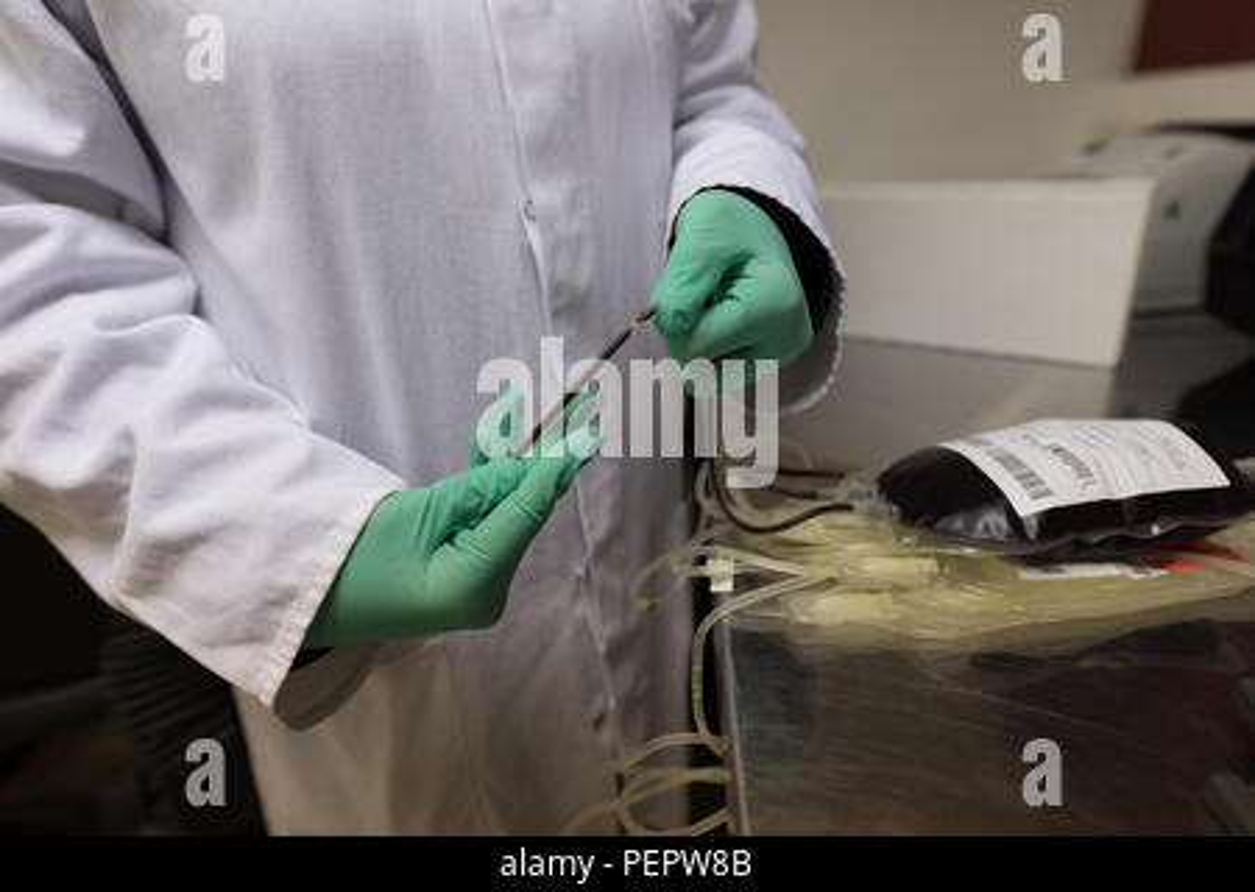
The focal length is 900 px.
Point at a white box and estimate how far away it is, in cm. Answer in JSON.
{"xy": [994, 263], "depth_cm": 80.8}
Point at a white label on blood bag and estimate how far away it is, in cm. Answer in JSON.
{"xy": [1089, 461], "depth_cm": 43.8}
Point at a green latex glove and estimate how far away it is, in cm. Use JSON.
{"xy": [447, 550], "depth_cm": 42.7}
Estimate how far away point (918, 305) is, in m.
0.876
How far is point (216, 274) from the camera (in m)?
0.485
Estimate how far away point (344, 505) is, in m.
0.422
